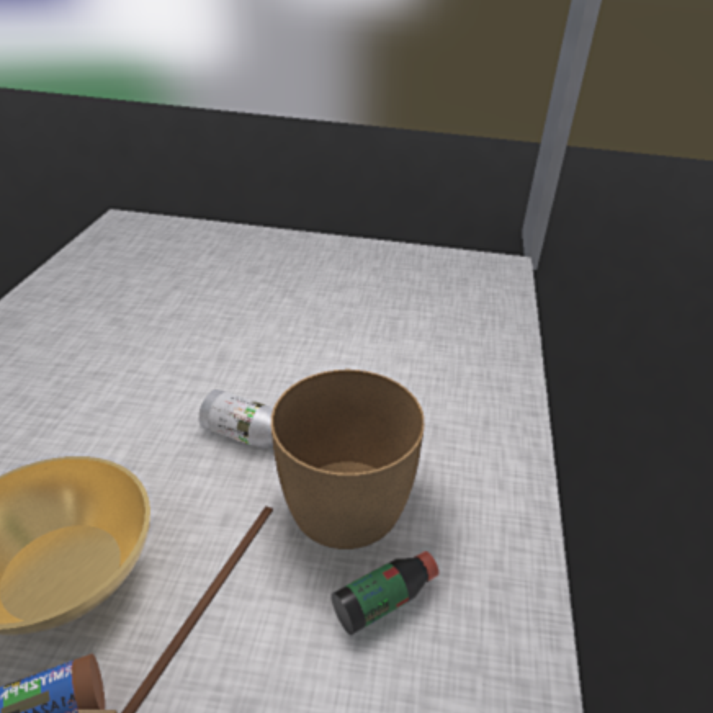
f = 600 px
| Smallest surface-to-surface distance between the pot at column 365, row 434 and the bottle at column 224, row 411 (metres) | 0.029 |
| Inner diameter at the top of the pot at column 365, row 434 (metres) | 0.162 |
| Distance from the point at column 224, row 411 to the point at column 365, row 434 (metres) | 0.188 |
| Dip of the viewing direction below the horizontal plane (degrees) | 37 |
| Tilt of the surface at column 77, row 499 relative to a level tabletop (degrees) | 55 |
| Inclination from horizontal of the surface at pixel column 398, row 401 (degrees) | 89 |
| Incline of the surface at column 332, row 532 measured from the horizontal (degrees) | 80 |
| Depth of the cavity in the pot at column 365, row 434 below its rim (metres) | 0.144 |
